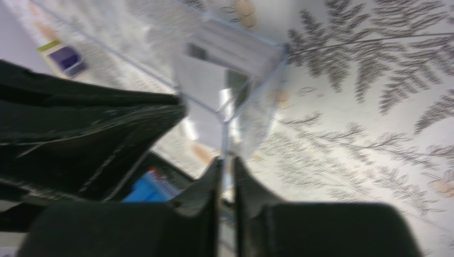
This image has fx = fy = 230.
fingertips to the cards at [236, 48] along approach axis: 3.9 centimetres
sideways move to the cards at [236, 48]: 0.5 centimetres to the right
